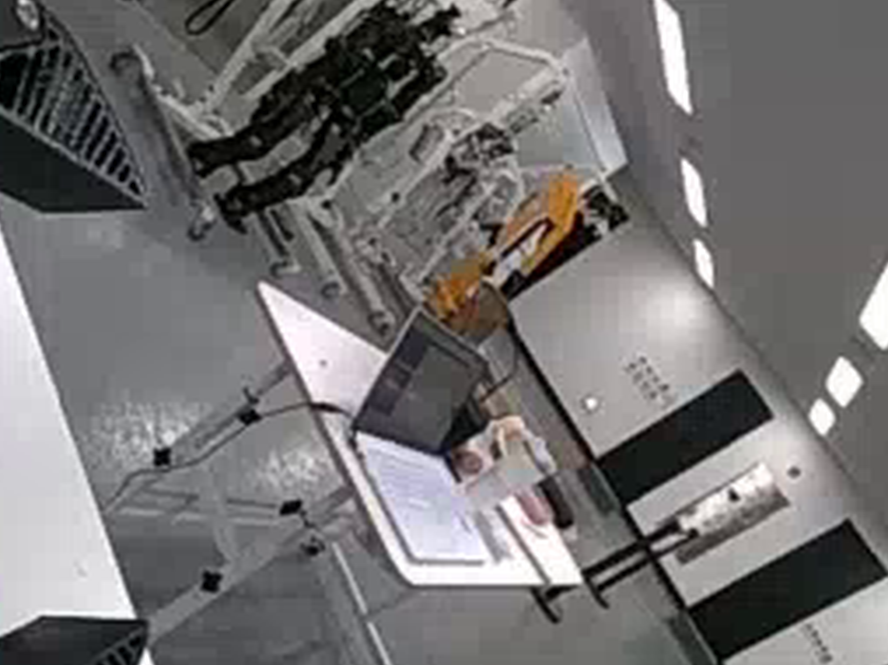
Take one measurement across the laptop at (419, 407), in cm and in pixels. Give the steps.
Physical size ~ 40.3 cm
Endpoints: (416, 313), (425, 561)
Size in the image = sqrt((425 - 416)**2 + (561 - 313)**2) = 248 px
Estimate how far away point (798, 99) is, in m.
4.182
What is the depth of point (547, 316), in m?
8.200
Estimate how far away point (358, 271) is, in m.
4.868
